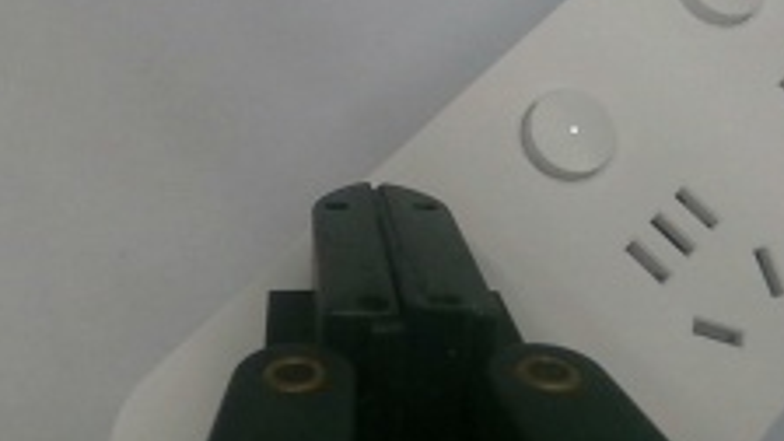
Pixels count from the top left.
Prompt: the round button at column 565, row 124, width
[cm] Answer in a sentence.
Response: I'd estimate 1.4 cm.

